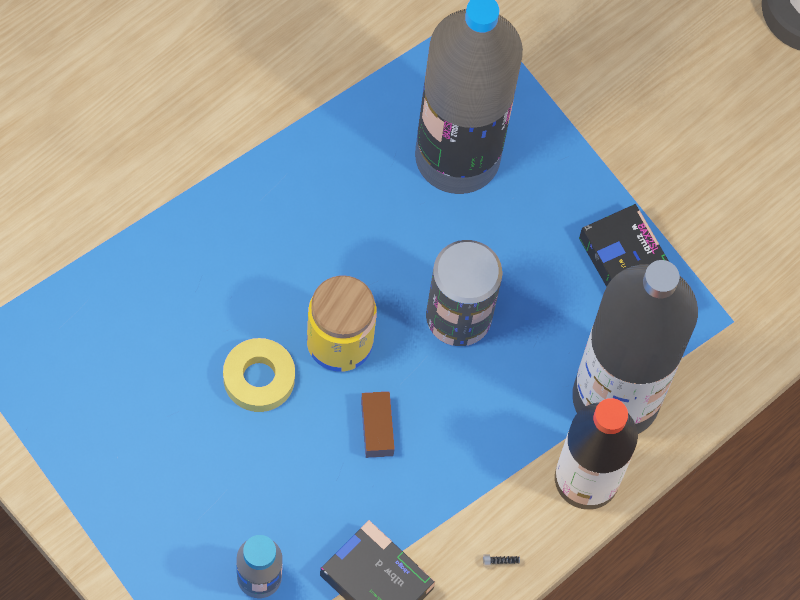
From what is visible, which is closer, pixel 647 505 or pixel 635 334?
pixel 635 334

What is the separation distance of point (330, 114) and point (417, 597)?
0.524m

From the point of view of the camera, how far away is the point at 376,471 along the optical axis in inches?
100.55

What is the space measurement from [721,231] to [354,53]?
0.420 m

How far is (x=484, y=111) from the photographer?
249.6 cm

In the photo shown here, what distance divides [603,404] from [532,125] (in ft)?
1.369

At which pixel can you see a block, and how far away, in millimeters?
[377, 424], 2550 millimeters

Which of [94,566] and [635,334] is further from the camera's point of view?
[94,566]

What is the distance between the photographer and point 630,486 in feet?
8.406

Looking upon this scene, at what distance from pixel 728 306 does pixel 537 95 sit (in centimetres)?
29.7

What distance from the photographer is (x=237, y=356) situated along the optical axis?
2.570 metres

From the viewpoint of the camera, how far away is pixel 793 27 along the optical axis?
272.2 cm

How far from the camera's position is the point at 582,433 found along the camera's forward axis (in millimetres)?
2422

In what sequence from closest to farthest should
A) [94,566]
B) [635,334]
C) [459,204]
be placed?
[635,334], [94,566], [459,204]

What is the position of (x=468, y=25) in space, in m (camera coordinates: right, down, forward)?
(0.063, -0.251, 2.407)

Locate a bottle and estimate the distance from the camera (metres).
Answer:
[259, 567], 2.426 metres

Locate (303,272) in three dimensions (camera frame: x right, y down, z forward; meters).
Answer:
(-0.096, -0.027, 2.628)

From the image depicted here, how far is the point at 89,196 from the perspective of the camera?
2647 mm

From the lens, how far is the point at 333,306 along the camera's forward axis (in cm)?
250.5
